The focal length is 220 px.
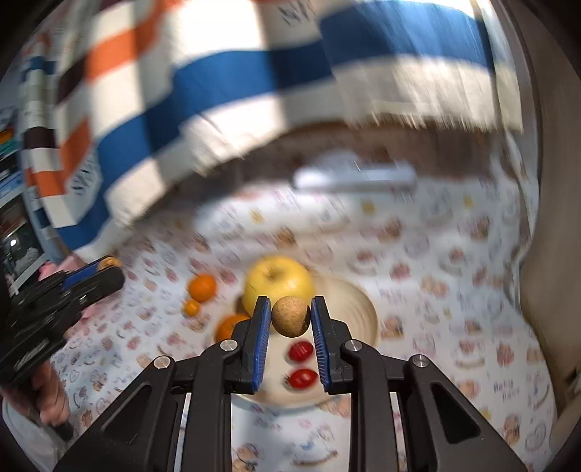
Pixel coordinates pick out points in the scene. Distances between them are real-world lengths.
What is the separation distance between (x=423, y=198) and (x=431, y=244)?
7.1 cm

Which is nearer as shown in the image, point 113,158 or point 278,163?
point 113,158

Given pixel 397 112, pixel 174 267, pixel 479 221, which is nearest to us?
pixel 397 112

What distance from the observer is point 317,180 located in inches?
9.52

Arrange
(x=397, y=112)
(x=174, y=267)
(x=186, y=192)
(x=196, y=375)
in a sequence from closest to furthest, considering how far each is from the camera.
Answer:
1. (x=196, y=375)
2. (x=397, y=112)
3. (x=174, y=267)
4. (x=186, y=192)

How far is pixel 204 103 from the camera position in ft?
0.532

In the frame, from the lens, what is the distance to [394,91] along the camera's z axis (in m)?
0.131

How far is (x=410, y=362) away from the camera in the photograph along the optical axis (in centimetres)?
6.7

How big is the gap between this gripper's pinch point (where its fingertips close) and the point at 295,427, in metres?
0.135

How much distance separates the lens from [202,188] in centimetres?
30.3

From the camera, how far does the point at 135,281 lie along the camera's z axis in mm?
419

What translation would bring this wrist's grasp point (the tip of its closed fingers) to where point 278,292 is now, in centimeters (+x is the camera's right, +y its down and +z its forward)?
(-1.4, 1.2, 9.8)

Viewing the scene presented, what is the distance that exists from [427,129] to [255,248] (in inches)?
13.11

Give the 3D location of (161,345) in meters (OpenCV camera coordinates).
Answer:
(-0.193, 0.150, 0.269)

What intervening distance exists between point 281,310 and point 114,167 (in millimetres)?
245

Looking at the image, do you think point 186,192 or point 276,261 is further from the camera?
point 186,192

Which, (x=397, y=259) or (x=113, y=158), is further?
(x=397, y=259)

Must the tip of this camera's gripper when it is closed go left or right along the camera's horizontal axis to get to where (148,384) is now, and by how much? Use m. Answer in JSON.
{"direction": "left", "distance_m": 0.049}

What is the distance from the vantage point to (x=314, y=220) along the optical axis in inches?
10.15

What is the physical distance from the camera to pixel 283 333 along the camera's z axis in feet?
0.399

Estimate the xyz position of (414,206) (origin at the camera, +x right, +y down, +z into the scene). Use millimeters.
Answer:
(140, -44, 223)

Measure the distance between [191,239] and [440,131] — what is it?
38.6 centimetres

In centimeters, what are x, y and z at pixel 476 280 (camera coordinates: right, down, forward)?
(26.9, 5.1, 23.6)

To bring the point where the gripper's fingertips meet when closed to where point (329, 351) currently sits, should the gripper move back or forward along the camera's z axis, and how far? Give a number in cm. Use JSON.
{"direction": "back", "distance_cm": 5.2}

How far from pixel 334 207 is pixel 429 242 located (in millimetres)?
136

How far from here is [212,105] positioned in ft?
0.541

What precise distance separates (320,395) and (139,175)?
0.994 feet
